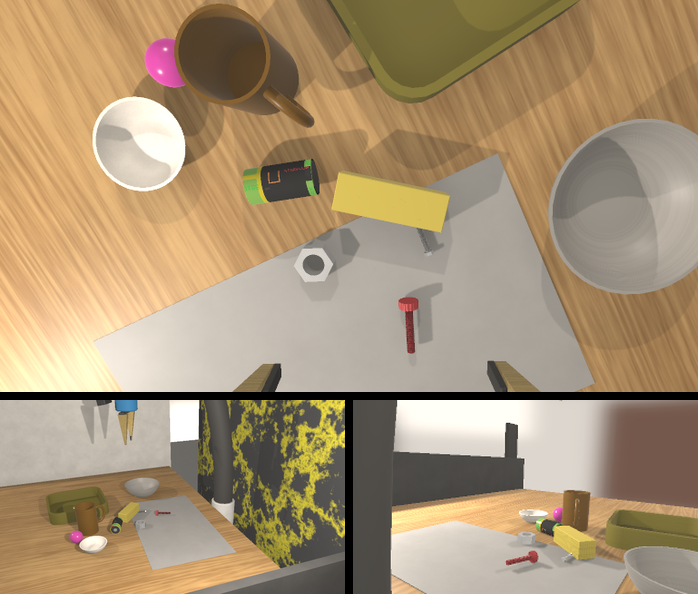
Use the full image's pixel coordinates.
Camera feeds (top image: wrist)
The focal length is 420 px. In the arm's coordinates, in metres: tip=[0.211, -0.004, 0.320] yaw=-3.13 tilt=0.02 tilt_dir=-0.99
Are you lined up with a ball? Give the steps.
Ball: at (162, 63)
Going straight down, the gripper lands at: (386, 219)
Error right in the image ≈ -0.181 m
Error up in the image ≈ 0.137 m
Image right, in the arm's axes = (cos(yaw), sin(yaw)) = (cos(-3.13), sin(-3.13)) = (-1.000, -0.012)
Image up, in the arm's axes = (-sin(yaw), cos(yaw)) = (0.012, -1.000)
Move = error right * image right + error up * image up = -0.181 * (-1.000, -0.012) + 0.137 * (0.012, -1.000) = (0.183, -0.135) m
Target = tip + move = (0.211, -0.004) + (0.183, -0.135) = (0.394, -0.139) m
Distance to move = sqrt(0.183^2 + (-0.135)^2) = 0.227 m
Lined up (within 0.02 m)? 0.227 >= 0.02, so no
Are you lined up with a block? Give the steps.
Block: at (390, 201)
Going straight down, the gripper lands at: (386, 219)
Error right in the image ≈ 0.003 m
Error up in the image ≈ 0.021 m
Image right, in the arm's axes = (cos(yaw), sin(yaw)) = (cos(-3.13), sin(-3.13)) = (-1.000, -0.012)
Image up, in the arm's axes = (-sin(yaw), cos(yaw)) = (0.012, -1.000)
Move = error right * image right + error up * image up = 0.003 * (-1.000, -0.012) + 0.021 * (0.012, -1.000) = (-0.003, -0.021) m
Target = tip + move = (0.211, -0.004) + (-0.003, -0.021) = (0.208, -0.025) m
Distance to move = sqrt((-0.003)^2 + (-0.021)^2) = 0.021 m
Lined up (within 0.02 m)? 0.021 >= 0.02, so no
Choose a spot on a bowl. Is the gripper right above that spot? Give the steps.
Bowl: at (637, 206)
Going straight down, the gripper lands at: (386, 219)
Error right in the image ≈ 0.236 m
Error up in the image ≈ 0.009 m
Image right, in the arm's axes = (cos(yaw), sin(yaw)) = (cos(-3.13), sin(-3.13)) = (-1.000, -0.012)
Image up, in the arm's axes = (-sin(yaw), cos(yaw)) = (0.012, -1.000)
Move = error right * image right + error up * image up = 0.236 * (-1.000, -0.012) + 0.009 * (0.012, -1.000) = (-0.236, -0.012) m
Target = tip + move = (0.211, -0.004) + (-0.236, -0.012) = (-0.025, -0.016) m
Distance to move = sqrt((-0.236)^2 + (-0.012)^2) = 0.236 m
Lined up (within 0.02 m)? 0.236 >= 0.02, so no
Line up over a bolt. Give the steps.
Bolt: at (425, 243)
Going straight down, the gripper lands at: (386, 219)
Error right in the image ≈ 0.037 m
Error up in the image ≈ -0.023 m
Image right, in the arm's axes = (cos(yaw), sin(yaw)) = (cos(-3.13), sin(-3.13)) = (-1.000, -0.012)
Image up, in the arm's axes = (-sin(yaw), cos(yaw)) = (0.012, -1.000)
Move = error right * image right + error up * image up = 0.037 * (-1.000, -0.012) + (-0.023) * (0.012, -1.000) = (-0.037, 0.023) m
Target = tip + move = (0.211, -0.004) + (-0.037, 0.023) = (0.174, 0.019) m
Distance to move = sqrt((-0.037)^2 + 0.023^2) = 0.044 m
Lined up before moving (within 0.02 m)? 0.044 >= 0.02, so no
